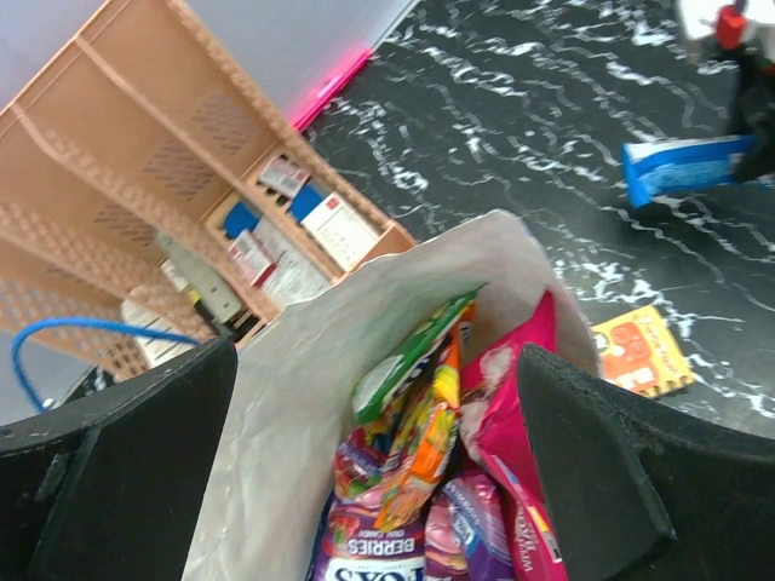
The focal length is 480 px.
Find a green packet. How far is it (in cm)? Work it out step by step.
Pixel: (394, 374)
Opposite edges: (355, 412), (477, 290)
Apparent size = √((477 - 355)² + (412 - 290)²) = 173 px
True size ≈ 13.3 cm
Distance = focal length · true size / apparent size = 480 · 13.3 / 173 = 36.9 cm
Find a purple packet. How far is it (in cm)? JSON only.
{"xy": [472, 493], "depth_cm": 30.5}
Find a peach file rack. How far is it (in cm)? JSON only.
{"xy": [141, 132], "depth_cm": 49.8}
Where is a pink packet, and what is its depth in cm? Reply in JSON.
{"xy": [491, 418], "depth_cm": 25.1}
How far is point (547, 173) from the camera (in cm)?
53.2
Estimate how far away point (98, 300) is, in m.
0.60
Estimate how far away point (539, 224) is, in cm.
52.0
